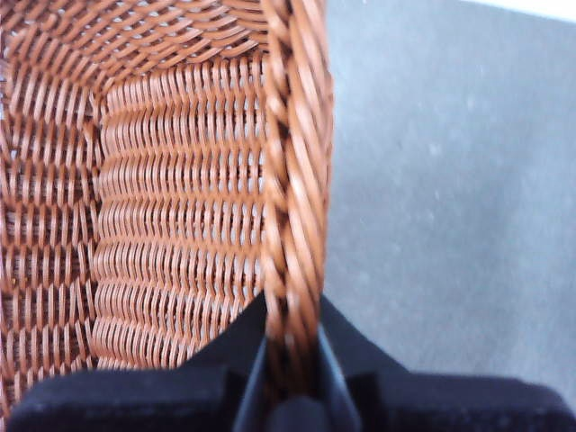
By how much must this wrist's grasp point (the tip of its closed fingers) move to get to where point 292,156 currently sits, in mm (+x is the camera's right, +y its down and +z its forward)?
(0, -40, -38)

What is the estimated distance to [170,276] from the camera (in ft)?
0.690

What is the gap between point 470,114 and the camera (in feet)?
1.624

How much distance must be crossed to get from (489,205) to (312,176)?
402 mm

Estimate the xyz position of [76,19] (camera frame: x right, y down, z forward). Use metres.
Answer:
(-0.108, -0.097, 0.202)

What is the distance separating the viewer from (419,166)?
47.1 cm

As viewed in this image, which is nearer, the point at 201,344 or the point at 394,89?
the point at 201,344

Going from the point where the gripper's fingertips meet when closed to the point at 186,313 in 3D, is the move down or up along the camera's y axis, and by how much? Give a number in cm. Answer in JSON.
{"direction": "down", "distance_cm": 2.4}

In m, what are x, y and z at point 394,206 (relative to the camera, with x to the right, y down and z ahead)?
(0.111, -0.009, 0.452)

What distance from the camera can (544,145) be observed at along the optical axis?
0.466 meters

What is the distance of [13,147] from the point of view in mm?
218

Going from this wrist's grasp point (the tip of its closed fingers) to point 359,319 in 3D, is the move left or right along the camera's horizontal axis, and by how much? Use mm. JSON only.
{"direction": "right", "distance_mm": 64}

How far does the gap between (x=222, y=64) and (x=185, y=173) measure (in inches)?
2.28

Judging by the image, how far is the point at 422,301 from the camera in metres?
0.403

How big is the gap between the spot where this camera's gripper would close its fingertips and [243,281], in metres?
0.060

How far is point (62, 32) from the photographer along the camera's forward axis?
21.1 cm

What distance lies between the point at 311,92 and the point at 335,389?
0.064m

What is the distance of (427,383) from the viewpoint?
57mm

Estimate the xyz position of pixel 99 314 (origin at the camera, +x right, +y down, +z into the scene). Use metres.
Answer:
(-0.113, 0.058, 0.235)

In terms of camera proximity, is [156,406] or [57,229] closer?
[156,406]

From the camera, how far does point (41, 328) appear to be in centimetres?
22.4

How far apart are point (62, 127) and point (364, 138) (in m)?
0.345

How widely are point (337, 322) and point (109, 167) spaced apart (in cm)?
19.1

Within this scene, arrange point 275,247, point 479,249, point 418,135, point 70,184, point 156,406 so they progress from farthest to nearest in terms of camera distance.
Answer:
point 418,135 > point 479,249 > point 70,184 > point 275,247 > point 156,406

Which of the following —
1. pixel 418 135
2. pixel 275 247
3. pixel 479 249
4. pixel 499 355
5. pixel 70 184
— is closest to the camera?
pixel 275 247

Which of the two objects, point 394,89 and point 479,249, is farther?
point 394,89

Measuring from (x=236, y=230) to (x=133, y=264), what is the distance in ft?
0.234
